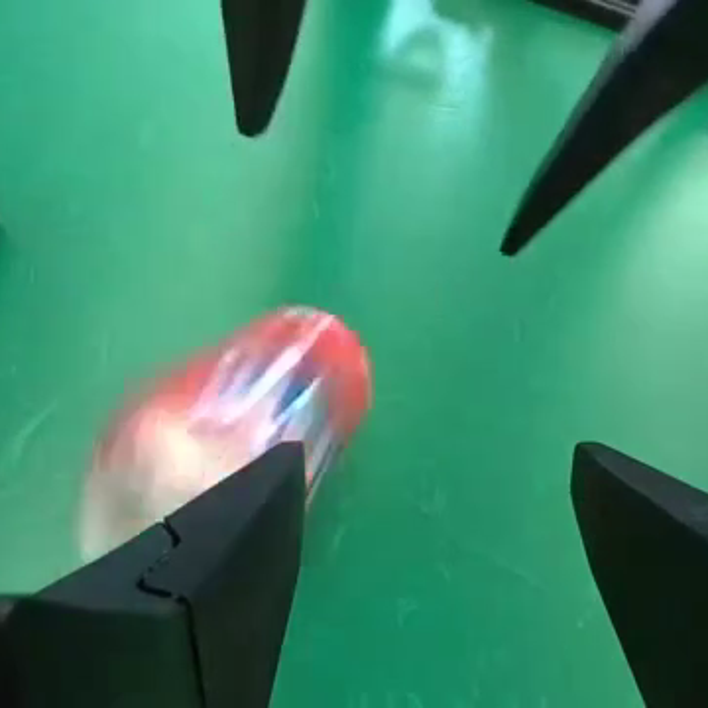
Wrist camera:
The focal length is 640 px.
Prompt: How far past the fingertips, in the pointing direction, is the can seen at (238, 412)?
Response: The can seen at (238, 412) is 7.4 cm ahead.

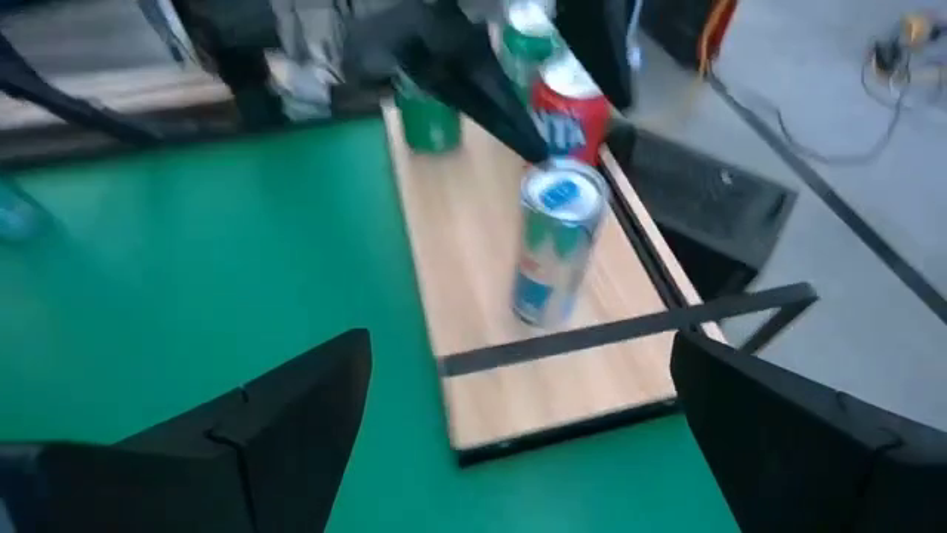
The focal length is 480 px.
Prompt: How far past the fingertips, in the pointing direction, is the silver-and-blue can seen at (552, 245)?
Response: The silver-and-blue can seen at (552, 245) is 19.4 cm ahead.

